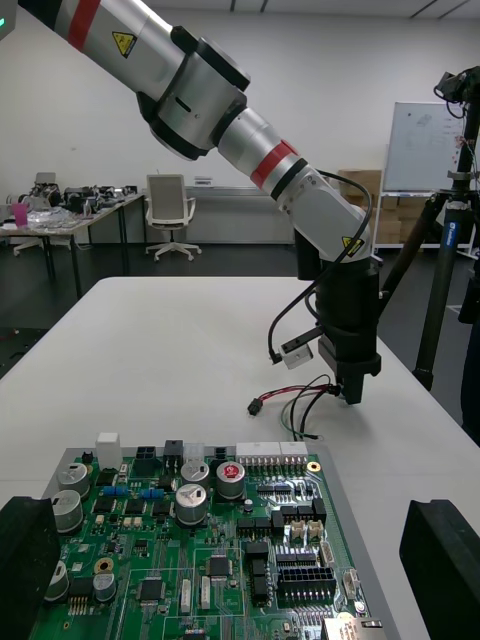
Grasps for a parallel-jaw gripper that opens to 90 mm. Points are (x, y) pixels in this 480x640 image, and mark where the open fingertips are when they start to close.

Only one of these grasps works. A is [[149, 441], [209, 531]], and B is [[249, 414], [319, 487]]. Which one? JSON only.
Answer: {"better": "A", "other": "slips"}

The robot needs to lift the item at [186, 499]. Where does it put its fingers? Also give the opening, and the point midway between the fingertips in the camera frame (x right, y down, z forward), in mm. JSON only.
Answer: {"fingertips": [[186, 435], [253, 501]], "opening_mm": 75, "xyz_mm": [-12, 97, 265]}

